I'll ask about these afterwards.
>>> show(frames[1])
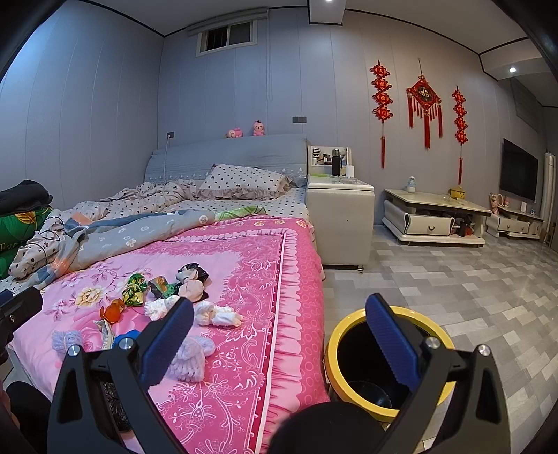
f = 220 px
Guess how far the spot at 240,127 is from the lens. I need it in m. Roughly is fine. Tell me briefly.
I'd say 2.3 metres.
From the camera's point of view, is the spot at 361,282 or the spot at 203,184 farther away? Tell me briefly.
That would be the spot at 203,184.
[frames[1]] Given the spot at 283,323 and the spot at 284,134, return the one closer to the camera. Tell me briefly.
Should be the spot at 283,323.
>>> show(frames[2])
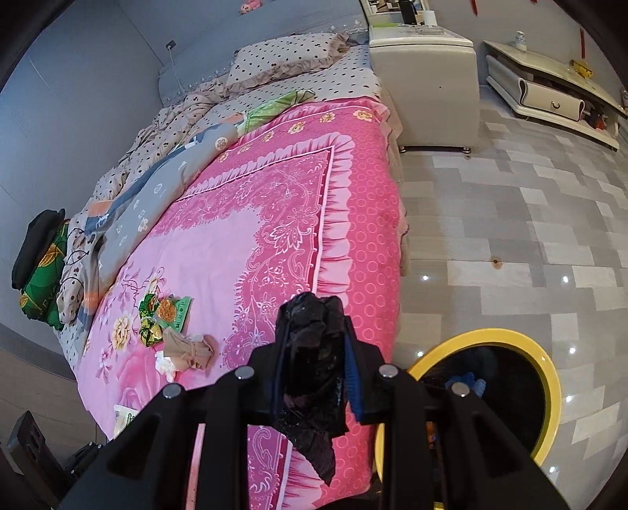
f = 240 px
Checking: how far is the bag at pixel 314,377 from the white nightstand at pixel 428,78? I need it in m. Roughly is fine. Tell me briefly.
Approximately 1.1 metres.
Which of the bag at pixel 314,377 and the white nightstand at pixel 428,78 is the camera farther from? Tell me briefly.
It's the white nightstand.
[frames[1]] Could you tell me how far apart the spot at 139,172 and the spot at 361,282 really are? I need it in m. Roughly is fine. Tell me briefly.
Looks like 2.7 metres.
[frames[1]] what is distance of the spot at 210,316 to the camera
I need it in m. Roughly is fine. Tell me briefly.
The spot at 210,316 sits about 0.3 metres away.
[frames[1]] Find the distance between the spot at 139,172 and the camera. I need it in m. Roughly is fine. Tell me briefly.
Approximately 2.2 metres.
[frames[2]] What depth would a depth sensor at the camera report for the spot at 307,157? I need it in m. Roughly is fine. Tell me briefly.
0.5 metres.
